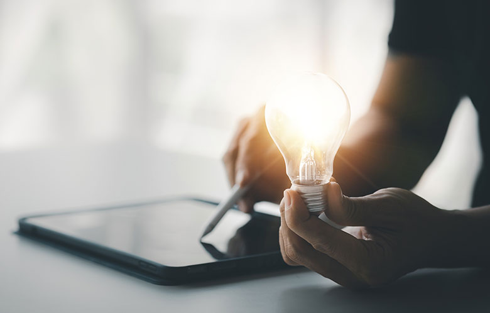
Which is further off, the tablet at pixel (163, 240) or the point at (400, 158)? the point at (400, 158)
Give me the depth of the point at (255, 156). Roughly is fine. approximately 90 cm
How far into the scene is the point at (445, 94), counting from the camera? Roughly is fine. approximately 106 cm
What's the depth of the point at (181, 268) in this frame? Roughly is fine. approximately 67 cm
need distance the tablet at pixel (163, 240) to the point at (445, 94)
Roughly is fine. approximately 44 cm
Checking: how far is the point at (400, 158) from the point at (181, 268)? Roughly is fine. approximately 34 cm
